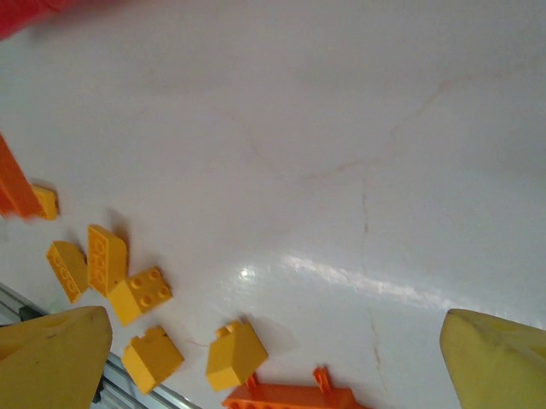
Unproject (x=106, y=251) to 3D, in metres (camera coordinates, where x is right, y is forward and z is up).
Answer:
(-0.144, 0.290, -0.041)

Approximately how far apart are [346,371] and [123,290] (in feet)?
0.588

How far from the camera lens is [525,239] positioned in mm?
139

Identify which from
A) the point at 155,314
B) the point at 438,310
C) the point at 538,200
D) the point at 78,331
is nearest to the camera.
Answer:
the point at 78,331

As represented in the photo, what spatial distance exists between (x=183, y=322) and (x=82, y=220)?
161 mm

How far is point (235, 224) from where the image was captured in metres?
0.228

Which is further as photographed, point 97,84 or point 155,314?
point 155,314

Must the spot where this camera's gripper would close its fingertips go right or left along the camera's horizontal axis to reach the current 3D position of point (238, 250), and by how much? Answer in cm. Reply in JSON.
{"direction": "left", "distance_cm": 2.4}

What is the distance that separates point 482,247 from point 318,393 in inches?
5.25

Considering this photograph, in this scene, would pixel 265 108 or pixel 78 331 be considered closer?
pixel 78 331

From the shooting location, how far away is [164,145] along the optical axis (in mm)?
252

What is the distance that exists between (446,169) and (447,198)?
0.045 ft

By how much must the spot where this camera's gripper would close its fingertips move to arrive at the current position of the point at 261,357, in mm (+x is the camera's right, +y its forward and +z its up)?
(-8, 135, -71)

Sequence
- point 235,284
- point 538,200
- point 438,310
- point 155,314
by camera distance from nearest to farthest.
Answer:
point 538,200 < point 438,310 < point 235,284 < point 155,314

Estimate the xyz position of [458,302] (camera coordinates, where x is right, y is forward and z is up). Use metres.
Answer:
(0.089, 0.159, -0.047)

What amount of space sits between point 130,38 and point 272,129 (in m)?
0.143

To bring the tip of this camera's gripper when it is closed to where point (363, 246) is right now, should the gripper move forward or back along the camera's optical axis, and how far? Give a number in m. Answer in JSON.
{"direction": "forward", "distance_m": 0.086}

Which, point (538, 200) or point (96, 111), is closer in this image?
point (538, 200)

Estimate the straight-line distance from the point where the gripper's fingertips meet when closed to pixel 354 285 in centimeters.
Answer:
10.4

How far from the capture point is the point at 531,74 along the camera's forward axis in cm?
12.7

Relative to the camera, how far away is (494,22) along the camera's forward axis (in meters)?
0.130

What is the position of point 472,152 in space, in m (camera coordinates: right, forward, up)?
(0.086, 0.143, 0.023)

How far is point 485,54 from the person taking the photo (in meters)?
0.134

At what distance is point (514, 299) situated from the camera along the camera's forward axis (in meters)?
0.145

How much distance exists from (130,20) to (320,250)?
216 mm

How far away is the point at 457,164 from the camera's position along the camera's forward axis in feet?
0.483

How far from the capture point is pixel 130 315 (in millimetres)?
269
